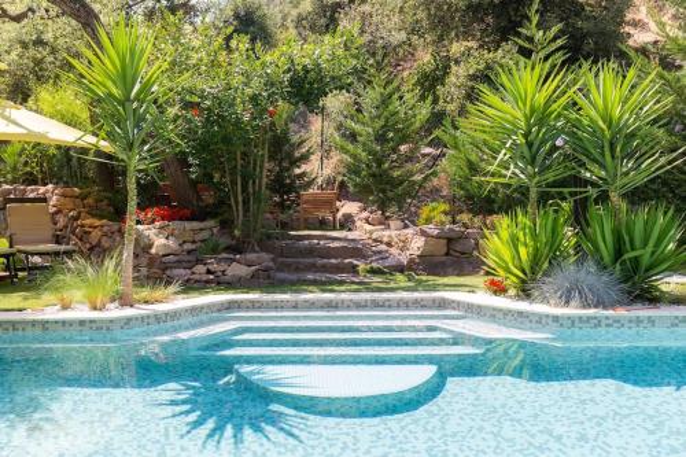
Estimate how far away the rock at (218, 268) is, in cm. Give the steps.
Opposite edges: (206, 265), (230, 265)
True size ≈ 40.3 cm
Apparent size = 230 − 206 = 24 px
Focal length ≈ 680 px
Distance from the camera = focal length × true size ÷ apparent size = 680 × 40.3 ÷ 24 = 1141.8 cm
